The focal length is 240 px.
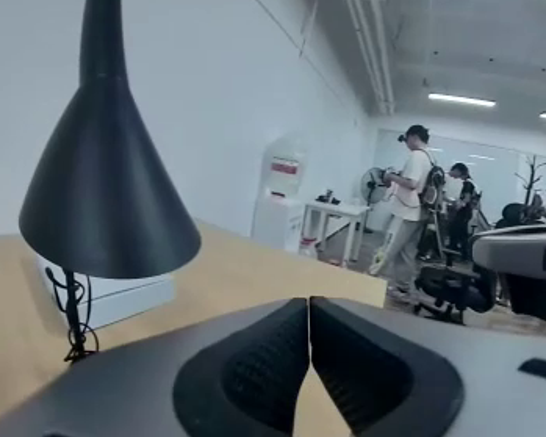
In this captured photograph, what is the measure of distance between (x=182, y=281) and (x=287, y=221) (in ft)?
3.620

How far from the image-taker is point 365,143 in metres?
4.505

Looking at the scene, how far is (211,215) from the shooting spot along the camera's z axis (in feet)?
4.620

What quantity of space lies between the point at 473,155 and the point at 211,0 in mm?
4970

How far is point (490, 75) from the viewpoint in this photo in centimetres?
264.7

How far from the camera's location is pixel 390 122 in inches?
166.28

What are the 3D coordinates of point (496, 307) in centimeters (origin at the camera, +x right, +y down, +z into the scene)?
(235.7, 109.4, 188.5)

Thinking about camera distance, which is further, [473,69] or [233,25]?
[473,69]

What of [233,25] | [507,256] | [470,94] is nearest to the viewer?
[507,256]

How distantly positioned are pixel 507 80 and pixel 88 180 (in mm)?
5476

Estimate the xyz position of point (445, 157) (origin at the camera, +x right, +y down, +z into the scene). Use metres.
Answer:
(3.371, -1.106, 3.787)

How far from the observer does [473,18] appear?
179.2cm

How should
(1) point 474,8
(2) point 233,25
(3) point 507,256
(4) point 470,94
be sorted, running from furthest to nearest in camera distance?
(4) point 470,94 > (1) point 474,8 > (2) point 233,25 > (3) point 507,256

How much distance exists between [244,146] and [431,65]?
410.9cm

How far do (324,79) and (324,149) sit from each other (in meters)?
0.851

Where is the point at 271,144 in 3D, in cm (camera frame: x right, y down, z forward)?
(-1.8, -53.9, 167.6)

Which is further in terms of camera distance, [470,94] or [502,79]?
[470,94]

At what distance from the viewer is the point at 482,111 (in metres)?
3.210

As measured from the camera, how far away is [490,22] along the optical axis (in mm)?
1709

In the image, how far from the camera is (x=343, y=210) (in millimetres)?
2387

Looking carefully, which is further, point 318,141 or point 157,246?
point 318,141

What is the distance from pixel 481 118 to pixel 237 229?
16.254ft

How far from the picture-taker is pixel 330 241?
12.342 ft
